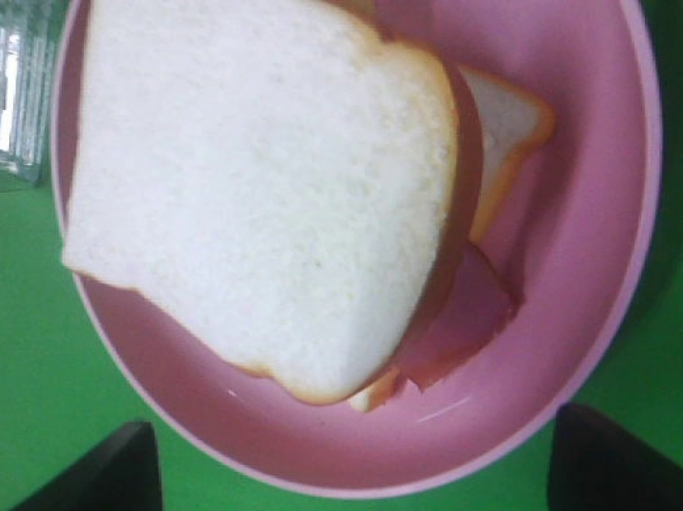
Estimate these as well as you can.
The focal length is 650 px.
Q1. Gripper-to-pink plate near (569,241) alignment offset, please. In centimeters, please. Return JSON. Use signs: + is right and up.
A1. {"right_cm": 6.8, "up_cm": 1.7}

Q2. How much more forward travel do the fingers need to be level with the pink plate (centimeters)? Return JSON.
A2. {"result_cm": 8.4}

